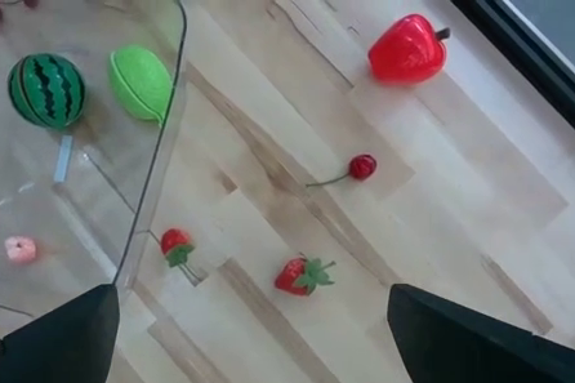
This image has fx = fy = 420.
Which direction and how far sideways to align the fingertips with the ribbed bright green fruit at 138,72? (Unit: inches)
left 3
Which direction and how far sideways to align the fingertips with the small strawberry at 364,163? (Unit: inches)
right 4
Which direction and how far sideways to align the fingertips with the stem at 319,185? (Unit: inches)
right 3
